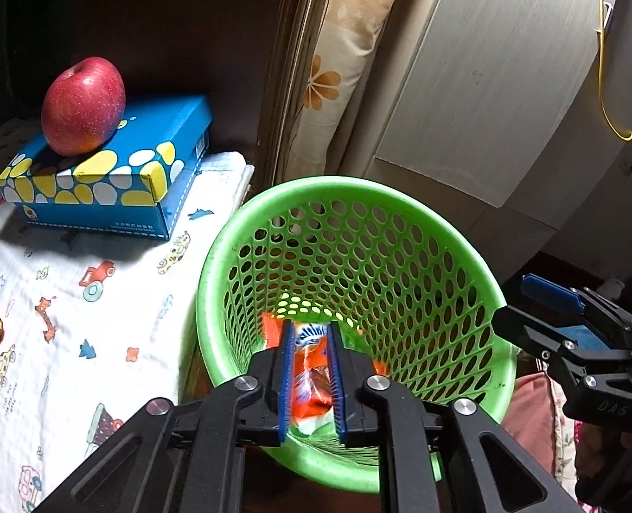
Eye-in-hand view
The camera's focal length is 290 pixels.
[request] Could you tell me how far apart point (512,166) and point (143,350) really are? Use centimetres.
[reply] 72.0
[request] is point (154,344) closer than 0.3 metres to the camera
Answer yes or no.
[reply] yes
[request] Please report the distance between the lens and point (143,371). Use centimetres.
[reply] 16.9
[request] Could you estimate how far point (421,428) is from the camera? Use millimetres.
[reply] 59
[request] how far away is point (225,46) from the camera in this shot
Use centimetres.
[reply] 22.8
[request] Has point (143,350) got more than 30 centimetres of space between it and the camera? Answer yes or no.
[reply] no
